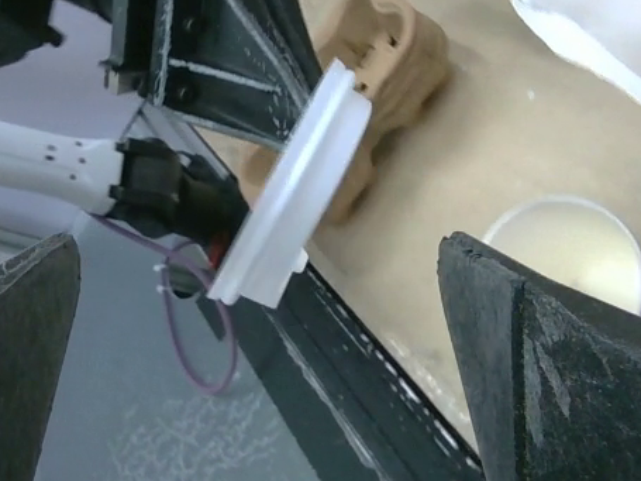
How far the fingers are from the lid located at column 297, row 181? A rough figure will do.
0.02 m
